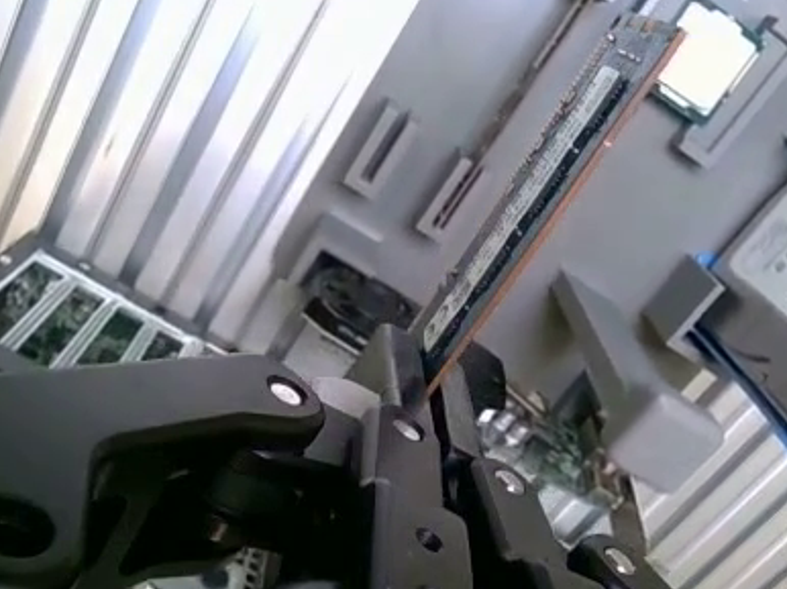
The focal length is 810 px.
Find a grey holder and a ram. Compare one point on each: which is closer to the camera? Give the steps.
Grey holder: at (537, 1), depth: about 31.4 cm
Ram: at (549, 164), depth: about 13.4 cm
Comparison: 13.4 < 31.4
Closer: ram
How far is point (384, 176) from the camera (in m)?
0.331
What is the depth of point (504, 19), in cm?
31.8
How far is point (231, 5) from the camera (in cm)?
32.3
